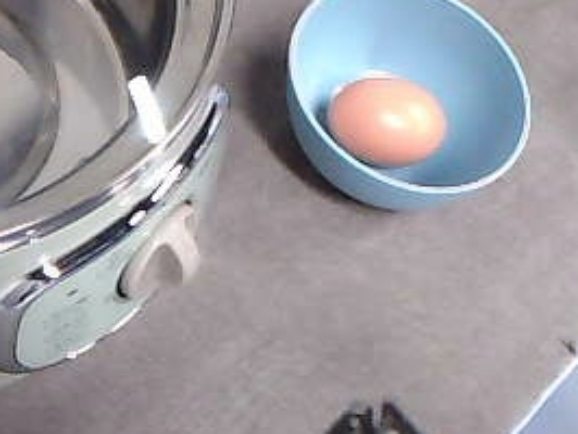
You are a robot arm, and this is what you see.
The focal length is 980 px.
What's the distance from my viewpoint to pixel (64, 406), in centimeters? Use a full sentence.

Measured from the camera, pixel (64, 406) is 40.2 centimeters away.

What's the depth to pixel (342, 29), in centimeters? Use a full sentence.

From where the picture was taken, pixel (342, 29) is about 48.1 centimeters away.

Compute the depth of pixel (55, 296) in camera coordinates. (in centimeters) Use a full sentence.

The distance from the camera to pixel (55, 296) is 31.2 centimeters.

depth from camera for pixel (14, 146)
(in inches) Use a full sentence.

Relative to the camera, pixel (14, 146) sits at a depth of 16.0 inches.

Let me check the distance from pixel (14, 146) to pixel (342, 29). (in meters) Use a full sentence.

Pixel (14, 146) and pixel (342, 29) are 0.167 meters apart.

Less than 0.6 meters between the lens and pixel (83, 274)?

yes

